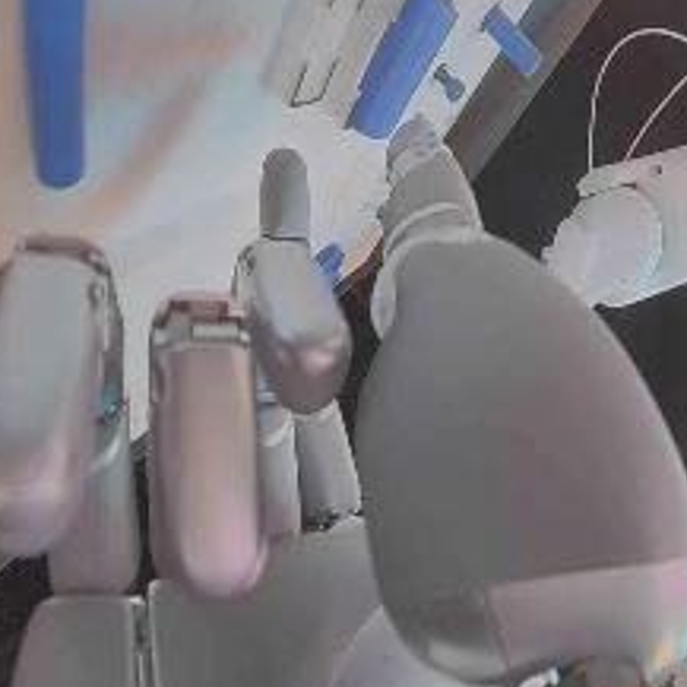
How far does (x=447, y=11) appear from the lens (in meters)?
0.148

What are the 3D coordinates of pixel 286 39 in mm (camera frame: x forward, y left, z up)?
(140, 22, 89)

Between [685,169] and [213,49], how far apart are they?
412 mm

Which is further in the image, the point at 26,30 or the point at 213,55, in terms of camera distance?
the point at 213,55

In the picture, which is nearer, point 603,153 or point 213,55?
point 213,55

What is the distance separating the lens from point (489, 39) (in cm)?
27.7

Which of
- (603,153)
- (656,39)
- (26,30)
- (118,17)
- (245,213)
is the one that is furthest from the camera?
(603,153)

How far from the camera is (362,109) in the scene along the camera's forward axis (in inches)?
6.95

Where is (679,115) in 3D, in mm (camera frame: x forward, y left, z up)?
(538, -569, 293)

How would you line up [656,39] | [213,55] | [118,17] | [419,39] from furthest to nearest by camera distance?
1. [656,39]
2. [419,39]
3. [213,55]
4. [118,17]

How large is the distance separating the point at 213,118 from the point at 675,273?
407mm

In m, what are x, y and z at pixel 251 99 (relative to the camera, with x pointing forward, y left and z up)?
(0.153, 0.037, 0.075)

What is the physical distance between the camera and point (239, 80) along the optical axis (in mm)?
139

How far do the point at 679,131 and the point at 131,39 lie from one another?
31.71 inches

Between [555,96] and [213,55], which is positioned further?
[555,96]

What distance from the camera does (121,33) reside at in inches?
3.61

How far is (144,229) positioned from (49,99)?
8.5cm

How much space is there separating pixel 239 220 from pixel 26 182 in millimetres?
117

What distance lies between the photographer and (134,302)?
0.614 ft

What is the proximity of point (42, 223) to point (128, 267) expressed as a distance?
0.052 m

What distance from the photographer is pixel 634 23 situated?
20.70 inches

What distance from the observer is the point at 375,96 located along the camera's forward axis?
0.171m

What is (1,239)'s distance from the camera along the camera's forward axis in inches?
4.17
